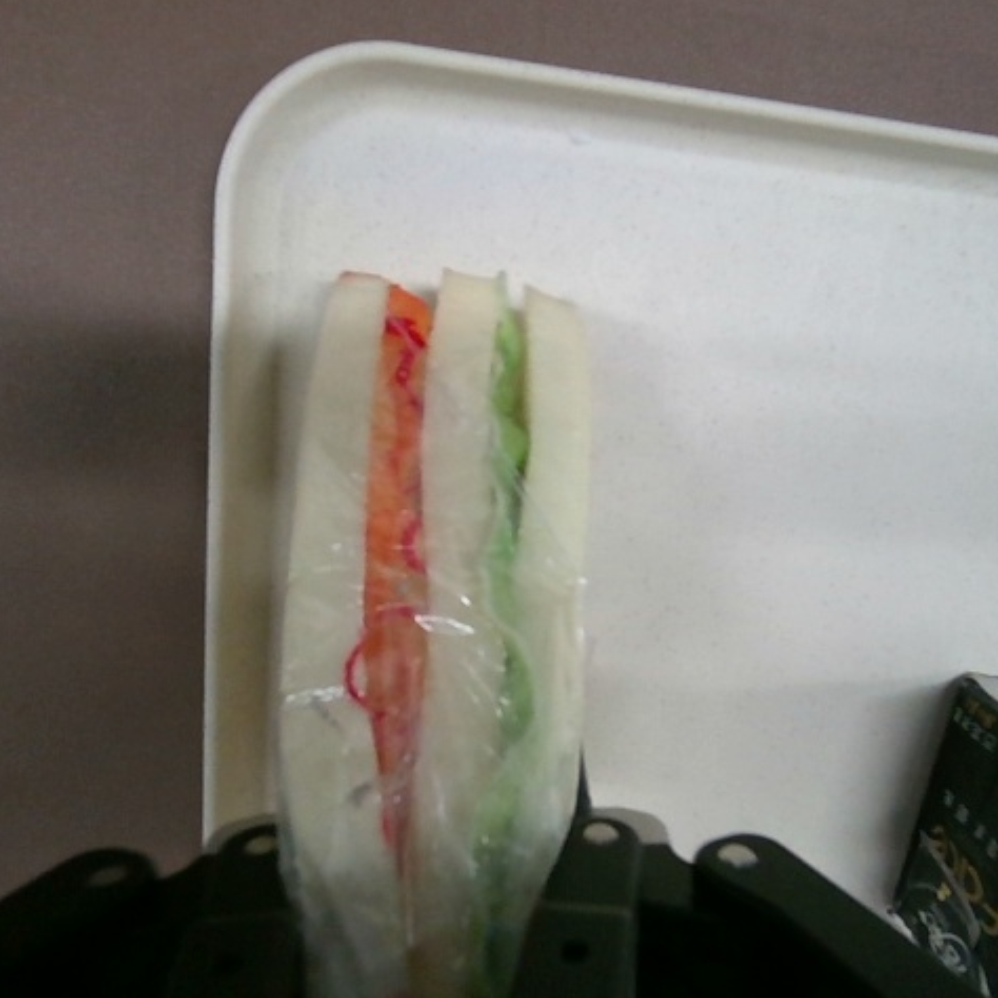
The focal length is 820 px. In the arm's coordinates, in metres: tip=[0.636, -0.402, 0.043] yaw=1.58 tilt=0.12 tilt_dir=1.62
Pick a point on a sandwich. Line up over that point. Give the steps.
Sandwich: pixel (436, 641)
Where the gripper would land: (496, 695)
Gap right in the picture ~ -0.011 m
Gap up in the picture ~ 0.038 m
Picture right, in the arm's axes = (cos(yaw), sin(yaw)) = (cos(1.58), sin(1.58)) = (-0.009, 1.000)
Picture up, in the arm's axes = (-sin(yaw), cos(yaw)) = (-1.000, -0.009)
Move = gap right * picture right + gap up * picture up = -0.011 * (-0.009, 1.000) + 0.038 * (-1.000, -0.009) = (-0.038, -0.011) m
Target = tip + move = (0.636, -0.402) + (-0.038, -0.011) = (0.598, -0.413) m
Length of the move = sqrt((-0.038)**2 + (-0.011)**2) = 0.040 m
Already lined up (within 0.02 m)? 0.040 >= 0.02, so no
